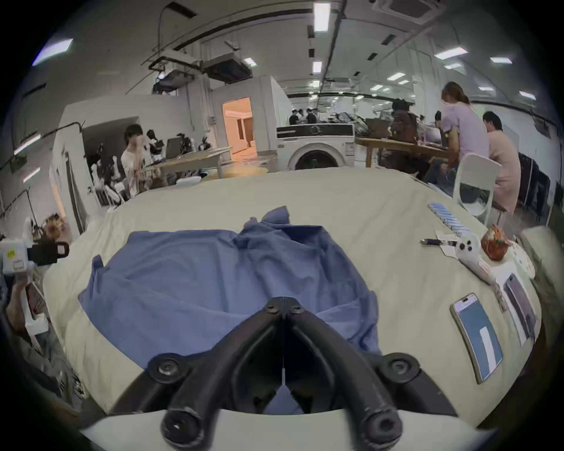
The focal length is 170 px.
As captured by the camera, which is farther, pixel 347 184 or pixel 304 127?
pixel 304 127

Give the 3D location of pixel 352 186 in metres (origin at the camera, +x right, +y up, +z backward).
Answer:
(0.270, 0.148, -0.590)

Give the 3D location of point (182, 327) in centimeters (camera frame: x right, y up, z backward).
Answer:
(-14.1, -14.6, -18.2)

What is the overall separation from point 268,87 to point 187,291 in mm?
6511

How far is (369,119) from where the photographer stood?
3.912ft

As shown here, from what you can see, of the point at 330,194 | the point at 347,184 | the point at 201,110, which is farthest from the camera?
the point at 201,110

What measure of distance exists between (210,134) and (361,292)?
21.204 feet

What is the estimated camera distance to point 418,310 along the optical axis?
165 mm

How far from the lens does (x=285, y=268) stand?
24.4cm

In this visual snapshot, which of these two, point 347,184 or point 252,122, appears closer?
point 347,184

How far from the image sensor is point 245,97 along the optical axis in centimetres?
468.8

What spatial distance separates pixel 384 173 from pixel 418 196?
1.110ft

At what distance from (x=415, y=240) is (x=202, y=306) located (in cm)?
42.7

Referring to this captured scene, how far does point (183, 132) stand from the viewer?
4511mm

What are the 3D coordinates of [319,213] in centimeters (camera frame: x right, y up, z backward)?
(9.8, 3.2, -43.2)

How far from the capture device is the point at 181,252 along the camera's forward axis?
326 mm

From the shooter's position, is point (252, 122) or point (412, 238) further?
point (252, 122)

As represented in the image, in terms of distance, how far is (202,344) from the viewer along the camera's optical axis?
0.164 metres

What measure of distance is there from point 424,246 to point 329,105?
785.0 cm

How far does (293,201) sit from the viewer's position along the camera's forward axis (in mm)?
514

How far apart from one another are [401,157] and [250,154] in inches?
217.70

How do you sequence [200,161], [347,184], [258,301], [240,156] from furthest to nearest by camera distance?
[240,156], [200,161], [347,184], [258,301]

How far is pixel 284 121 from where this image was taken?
19.772 ft
